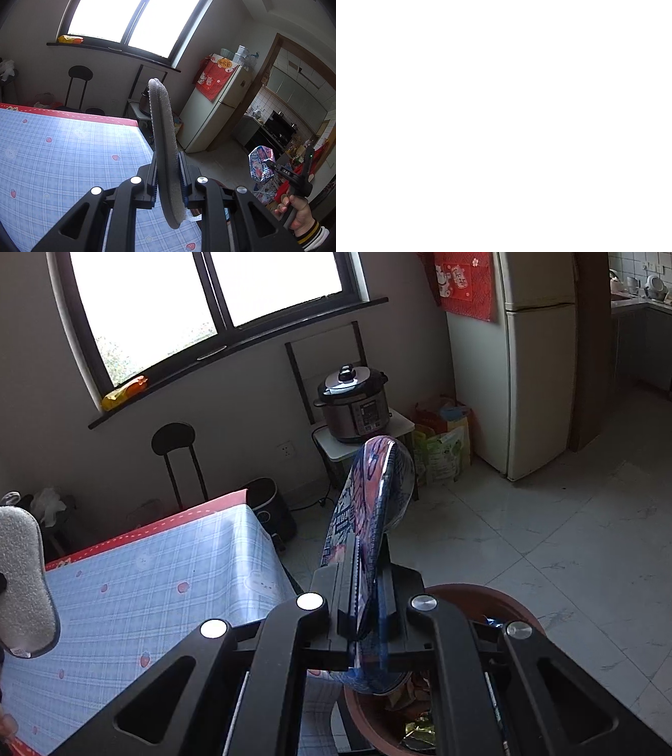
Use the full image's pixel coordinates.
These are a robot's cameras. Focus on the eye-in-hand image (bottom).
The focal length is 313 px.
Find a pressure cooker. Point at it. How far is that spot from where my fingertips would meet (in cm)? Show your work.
Where the fingertips would meet: pixel (367, 547), depth ≈ 12.9 cm
Pressure cooker: pixel (354, 403), depth ≈ 116.9 cm
Ahead = object depth - fingertip depth = 116.9 - 12.9 = 104.0 cm
Right of the fingertips ≈ -3.9 cm
Down from the fingertips ≈ -25.5 cm
Total distance = √(ahead² + right² + down²) = √(104.0² + (-3.9)² + (-25.5)²) = 107.2 cm
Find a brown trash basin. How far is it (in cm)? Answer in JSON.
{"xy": [498, 599], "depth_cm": 36.3}
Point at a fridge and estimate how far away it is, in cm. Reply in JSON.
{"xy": [513, 328], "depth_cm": 103.2}
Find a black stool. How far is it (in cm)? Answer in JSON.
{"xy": [173, 438], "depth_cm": 112.3}
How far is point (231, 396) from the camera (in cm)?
133.3
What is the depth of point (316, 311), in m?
1.423
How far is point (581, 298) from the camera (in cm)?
106.6
